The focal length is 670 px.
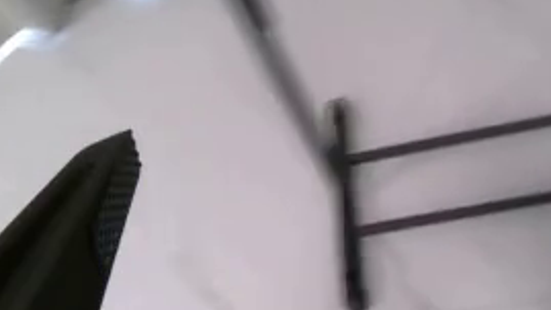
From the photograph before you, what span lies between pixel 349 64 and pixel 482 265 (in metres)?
0.489

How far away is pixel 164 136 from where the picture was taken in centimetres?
136.7

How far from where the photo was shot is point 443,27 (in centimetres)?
128.9

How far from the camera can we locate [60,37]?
5.298 ft

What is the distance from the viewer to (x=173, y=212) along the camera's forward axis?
49.95 inches

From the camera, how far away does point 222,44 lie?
1448 mm

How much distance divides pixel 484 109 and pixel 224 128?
50.0 cm

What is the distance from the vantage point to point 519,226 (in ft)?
3.404

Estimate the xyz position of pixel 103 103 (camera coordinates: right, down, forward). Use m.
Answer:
(-0.362, -0.108, 1.465)

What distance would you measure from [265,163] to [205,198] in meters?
0.128

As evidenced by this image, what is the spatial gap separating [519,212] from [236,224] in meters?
0.492

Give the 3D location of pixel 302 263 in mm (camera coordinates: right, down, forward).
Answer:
(47, 185, 1132)

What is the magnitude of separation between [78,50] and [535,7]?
3.278 feet

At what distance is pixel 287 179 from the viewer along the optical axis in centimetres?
122.5

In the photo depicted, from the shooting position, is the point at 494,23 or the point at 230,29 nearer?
the point at 494,23

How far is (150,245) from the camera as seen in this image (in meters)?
1.247

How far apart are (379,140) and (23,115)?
0.803 metres

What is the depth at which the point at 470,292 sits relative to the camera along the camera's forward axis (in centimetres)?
101.1

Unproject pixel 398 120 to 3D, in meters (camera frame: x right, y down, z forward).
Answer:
(0.227, -0.063, 1.216)
